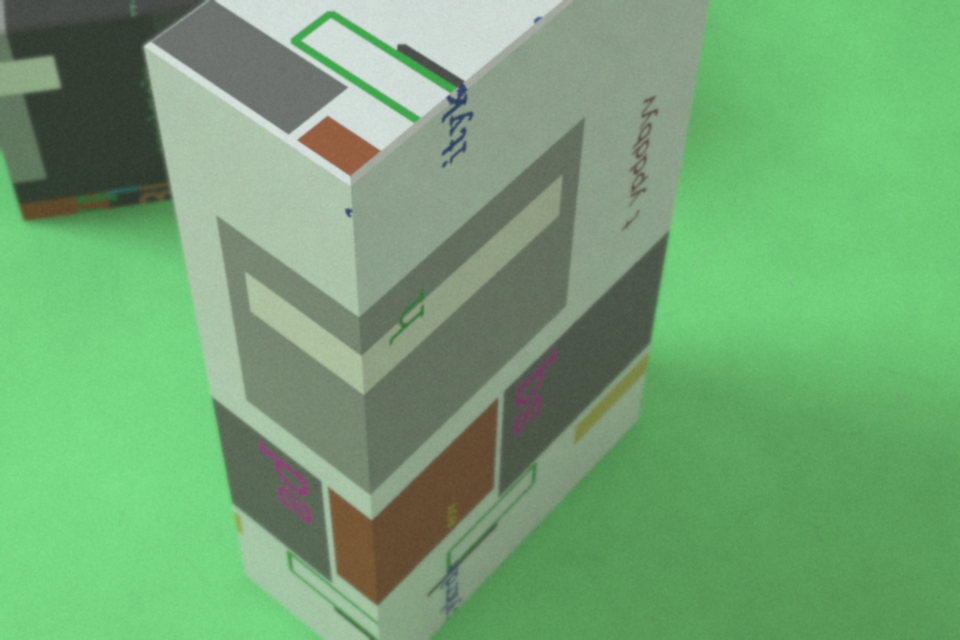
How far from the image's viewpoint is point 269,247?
266 mm

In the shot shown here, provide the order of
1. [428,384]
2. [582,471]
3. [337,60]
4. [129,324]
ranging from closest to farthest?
[337,60] → [428,384] → [582,471] → [129,324]

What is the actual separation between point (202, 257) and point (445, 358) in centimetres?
4.6

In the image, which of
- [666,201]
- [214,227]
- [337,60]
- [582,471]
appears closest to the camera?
[337,60]

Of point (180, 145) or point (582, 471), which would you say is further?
point (582, 471)

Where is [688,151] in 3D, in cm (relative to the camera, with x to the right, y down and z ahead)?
(5.7, -4.6, 46.5)

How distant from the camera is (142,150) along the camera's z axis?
43.3 cm

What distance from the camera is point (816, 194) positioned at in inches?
17.97

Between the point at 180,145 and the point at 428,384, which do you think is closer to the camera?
the point at 180,145

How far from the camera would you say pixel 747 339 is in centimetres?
42.7

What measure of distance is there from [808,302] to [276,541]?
159mm

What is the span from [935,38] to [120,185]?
23.8cm

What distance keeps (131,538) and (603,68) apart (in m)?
0.174

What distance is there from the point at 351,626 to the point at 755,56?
0.221m

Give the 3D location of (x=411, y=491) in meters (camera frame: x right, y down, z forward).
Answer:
(-0.013, 0.032, 0.317)

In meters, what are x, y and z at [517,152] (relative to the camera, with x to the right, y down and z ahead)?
(0.006, -0.027, 0.273)

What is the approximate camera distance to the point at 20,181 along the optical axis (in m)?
0.432

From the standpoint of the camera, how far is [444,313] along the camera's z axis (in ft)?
0.934

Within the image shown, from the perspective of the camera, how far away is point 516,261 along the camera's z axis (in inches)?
11.69

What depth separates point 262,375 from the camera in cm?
30.1

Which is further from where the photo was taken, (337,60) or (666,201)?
(666,201)

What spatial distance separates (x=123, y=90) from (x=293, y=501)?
134 millimetres

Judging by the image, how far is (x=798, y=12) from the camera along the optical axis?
49.9cm
